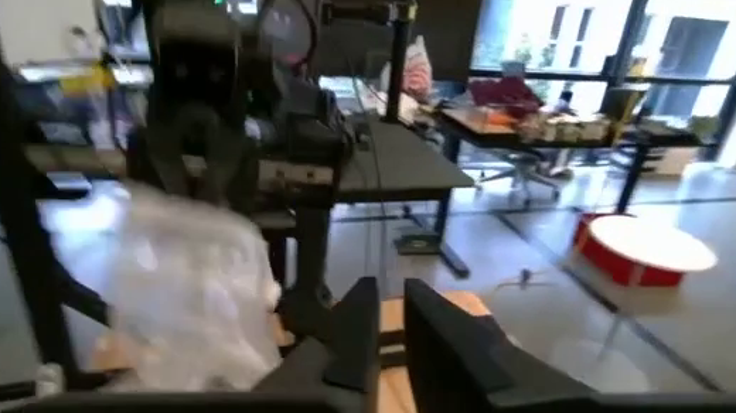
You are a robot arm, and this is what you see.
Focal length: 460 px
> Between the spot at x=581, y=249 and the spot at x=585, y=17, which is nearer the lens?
the spot at x=581, y=249
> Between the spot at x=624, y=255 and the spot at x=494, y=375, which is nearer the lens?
the spot at x=494, y=375
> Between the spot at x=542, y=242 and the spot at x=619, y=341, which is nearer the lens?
the spot at x=619, y=341
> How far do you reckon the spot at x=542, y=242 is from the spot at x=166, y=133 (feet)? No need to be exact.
10 feet
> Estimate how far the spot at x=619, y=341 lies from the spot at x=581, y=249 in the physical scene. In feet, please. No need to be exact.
3 feet
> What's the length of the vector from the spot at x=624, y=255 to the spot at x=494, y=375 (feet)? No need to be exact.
6 feet
